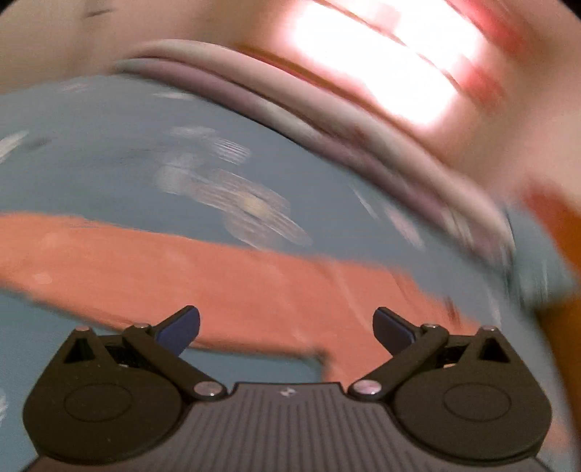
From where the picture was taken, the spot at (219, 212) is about 14.0 inches away.
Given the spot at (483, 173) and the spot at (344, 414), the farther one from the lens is the spot at (483, 173).
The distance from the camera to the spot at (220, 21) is 69.0 inches.
